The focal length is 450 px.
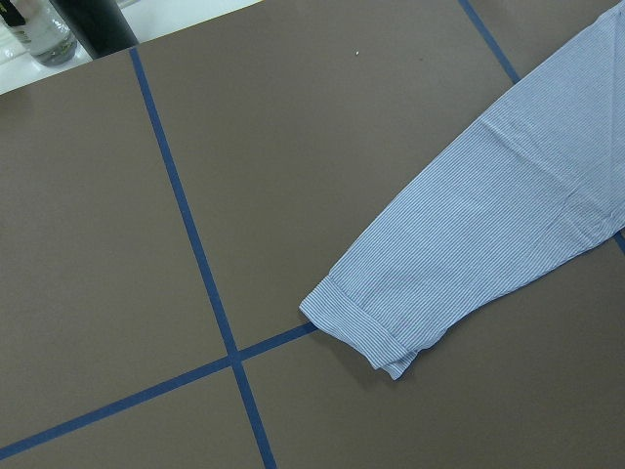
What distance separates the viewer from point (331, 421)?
0.414 m

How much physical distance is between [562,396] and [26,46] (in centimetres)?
78.9

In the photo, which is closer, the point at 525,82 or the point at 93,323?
the point at 93,323

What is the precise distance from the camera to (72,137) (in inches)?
20.44

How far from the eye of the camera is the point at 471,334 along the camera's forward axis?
43.4cm

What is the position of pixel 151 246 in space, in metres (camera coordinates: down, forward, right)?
(0.010, 0.474, -0.168)

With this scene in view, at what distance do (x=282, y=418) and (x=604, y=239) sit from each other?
0.362m

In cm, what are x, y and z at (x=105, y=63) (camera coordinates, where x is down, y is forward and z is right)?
(-21.0, 54.9, -25.1)

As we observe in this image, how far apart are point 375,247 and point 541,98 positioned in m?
0.259

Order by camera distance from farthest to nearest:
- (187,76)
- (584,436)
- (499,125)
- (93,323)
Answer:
(187,76), (499,125), (93,323), (584,436)

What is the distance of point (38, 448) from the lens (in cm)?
41.7

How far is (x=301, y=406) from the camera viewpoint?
419 mm

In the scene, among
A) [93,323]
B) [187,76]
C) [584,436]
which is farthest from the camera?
[187,76]

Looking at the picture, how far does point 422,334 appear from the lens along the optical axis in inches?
16.66

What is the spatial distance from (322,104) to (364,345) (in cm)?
27.3

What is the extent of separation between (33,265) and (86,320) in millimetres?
87

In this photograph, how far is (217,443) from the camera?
413 millimetres

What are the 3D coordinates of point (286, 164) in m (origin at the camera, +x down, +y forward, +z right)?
(-0.079, 0.497, -0.029)

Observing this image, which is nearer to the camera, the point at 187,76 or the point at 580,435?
the point at 580,435

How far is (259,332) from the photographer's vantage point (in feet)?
1.449

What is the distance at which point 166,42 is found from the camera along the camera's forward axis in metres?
0.555

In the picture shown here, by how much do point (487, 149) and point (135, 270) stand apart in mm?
395

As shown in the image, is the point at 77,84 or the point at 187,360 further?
the point at 77,84
